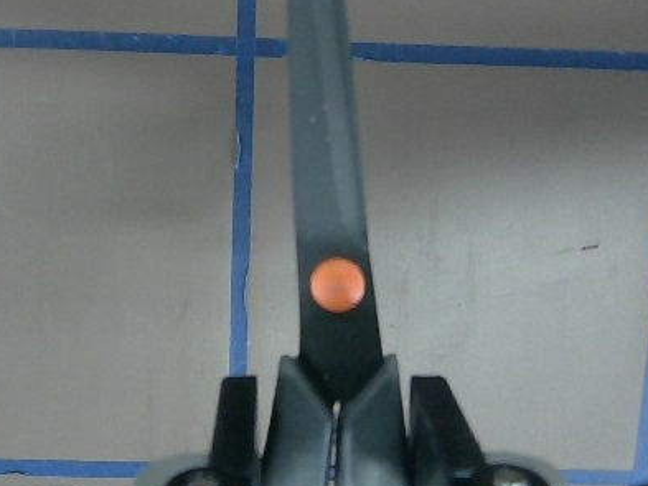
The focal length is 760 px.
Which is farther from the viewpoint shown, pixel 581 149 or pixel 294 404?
pixel 581 149

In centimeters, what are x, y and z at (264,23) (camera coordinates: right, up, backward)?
(-3.2, 11.7, -40.1)

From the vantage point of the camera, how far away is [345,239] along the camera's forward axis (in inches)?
5.67

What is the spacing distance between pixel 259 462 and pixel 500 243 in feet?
1.01

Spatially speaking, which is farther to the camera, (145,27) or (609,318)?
(609,318)

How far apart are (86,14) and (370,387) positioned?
319mm

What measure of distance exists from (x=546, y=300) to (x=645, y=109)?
11.8 cm

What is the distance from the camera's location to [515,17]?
411 mm

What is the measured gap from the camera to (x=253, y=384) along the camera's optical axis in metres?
0.16

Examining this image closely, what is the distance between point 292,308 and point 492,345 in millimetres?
115

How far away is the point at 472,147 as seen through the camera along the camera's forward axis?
16.61 inches

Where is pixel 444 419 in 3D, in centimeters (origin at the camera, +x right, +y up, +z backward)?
(2.2, -3.2, -14.2)

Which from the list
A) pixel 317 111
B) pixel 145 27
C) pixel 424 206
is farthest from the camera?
pixel 424 206

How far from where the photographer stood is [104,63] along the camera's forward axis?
1.309ft

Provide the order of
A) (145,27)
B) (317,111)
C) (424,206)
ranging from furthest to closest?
1. (424,206)
2. (145,27)
3. (317,111)

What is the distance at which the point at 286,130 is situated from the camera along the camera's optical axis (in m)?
0.41

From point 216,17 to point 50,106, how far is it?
10.2 centimetres

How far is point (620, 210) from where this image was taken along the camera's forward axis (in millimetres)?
434

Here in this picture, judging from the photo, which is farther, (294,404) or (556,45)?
(556,45)

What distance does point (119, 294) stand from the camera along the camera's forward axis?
421 mm

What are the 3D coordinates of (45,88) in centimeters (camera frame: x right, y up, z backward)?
(-15.0, 8.3, -39.9)

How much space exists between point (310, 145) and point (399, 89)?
279 mm

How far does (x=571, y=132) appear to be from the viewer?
0.42m
